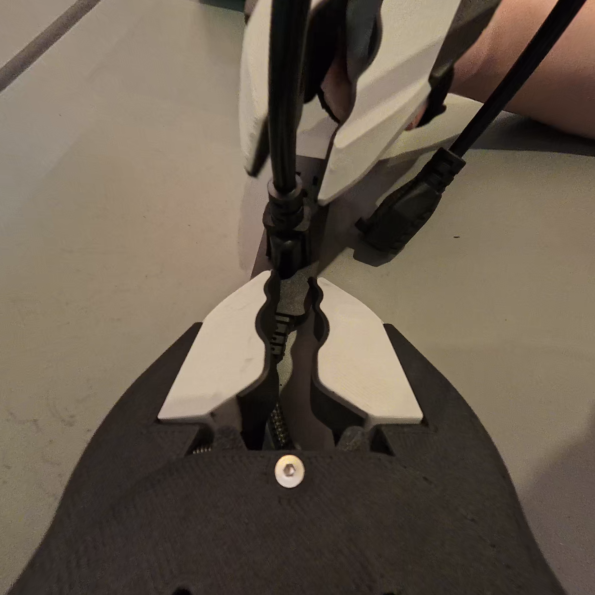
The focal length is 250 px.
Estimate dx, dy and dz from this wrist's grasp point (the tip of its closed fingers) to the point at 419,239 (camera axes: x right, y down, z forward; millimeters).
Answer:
(91, -34, 41)

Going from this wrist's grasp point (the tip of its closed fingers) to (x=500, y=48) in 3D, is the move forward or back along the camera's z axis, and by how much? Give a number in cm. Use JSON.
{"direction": "forward", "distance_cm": 2.6}

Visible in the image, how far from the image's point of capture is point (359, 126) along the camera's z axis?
93 millimetres

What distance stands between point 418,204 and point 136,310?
187 mm

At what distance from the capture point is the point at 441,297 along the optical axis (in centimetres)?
16.9

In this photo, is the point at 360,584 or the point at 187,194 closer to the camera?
the point at 360,584

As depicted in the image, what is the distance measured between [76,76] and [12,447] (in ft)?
1.038

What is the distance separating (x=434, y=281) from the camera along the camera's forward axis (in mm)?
173

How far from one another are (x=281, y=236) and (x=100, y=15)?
0.385 meters

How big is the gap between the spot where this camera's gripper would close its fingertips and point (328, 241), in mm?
56

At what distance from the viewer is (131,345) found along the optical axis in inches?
6.07

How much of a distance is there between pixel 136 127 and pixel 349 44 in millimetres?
191

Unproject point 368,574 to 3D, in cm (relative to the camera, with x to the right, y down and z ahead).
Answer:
(1.1, 4.2, 3.8)

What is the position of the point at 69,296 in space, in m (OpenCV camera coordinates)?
(-0.150, -0.001, 0.164)

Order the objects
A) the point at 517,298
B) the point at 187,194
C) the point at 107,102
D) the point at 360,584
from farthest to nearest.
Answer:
1. the point at 107,102
2. the point at 187,194
3. the point at 517,298
4. the point at 360,584

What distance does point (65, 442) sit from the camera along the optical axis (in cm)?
13.5

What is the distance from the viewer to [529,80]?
0.602ft

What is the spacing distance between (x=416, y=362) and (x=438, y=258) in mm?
129

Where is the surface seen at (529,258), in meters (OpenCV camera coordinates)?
(0.168, -0.028, 0.181)

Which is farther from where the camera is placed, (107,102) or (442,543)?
(107,102)

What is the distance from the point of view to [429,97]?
101mm

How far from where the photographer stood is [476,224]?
0.190 metres

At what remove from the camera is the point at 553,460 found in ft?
0.450

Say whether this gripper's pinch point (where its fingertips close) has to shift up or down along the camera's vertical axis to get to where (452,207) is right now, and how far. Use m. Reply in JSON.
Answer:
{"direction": "up", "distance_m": 0.062}

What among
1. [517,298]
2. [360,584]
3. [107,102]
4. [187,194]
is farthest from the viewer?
[107,102]

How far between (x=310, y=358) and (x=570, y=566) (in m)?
0.160

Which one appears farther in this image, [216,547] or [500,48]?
[500,48]
